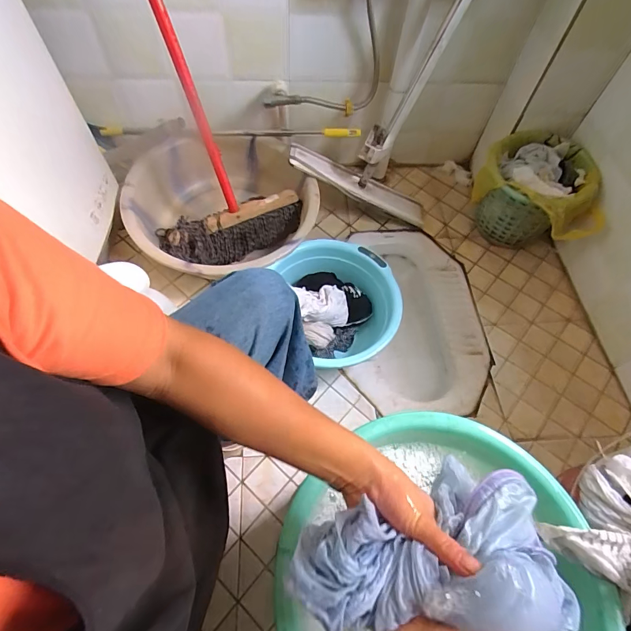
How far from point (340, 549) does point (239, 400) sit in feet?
0.462

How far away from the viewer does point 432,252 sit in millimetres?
1125

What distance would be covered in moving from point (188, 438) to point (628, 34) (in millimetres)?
1250

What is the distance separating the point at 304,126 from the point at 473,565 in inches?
40.85

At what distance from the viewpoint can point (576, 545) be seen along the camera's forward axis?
0.420 m

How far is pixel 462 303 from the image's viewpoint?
1.051 m

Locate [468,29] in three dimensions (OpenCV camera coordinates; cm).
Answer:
(34.2, -64.2, 85.2)

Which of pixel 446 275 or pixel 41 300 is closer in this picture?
pixel 41 300

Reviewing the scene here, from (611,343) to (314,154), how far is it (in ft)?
3.043

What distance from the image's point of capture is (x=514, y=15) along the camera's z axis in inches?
34.93

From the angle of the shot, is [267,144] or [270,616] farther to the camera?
[267,144]

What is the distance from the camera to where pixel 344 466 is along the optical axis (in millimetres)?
332

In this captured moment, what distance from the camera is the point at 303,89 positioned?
3.453 feet

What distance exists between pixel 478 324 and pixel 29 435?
3.329 feet

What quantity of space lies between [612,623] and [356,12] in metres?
1.145

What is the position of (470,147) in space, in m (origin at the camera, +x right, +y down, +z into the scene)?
(0.492, -0.532, 1.207)

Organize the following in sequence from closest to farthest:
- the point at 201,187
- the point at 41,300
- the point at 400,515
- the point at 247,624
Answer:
the point at 41,300, the point at 400,515, the point at 247,624, the point at 201,187

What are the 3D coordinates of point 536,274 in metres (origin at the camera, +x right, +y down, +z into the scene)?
(0.632, -0.117, 1.090)

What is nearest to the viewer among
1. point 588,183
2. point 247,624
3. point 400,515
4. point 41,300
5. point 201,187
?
point 41,300

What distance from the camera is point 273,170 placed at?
1.139 metres

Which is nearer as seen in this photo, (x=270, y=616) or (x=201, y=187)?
(x=270, y=616)

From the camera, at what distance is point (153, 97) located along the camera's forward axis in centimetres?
100.2

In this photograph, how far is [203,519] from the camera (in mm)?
419
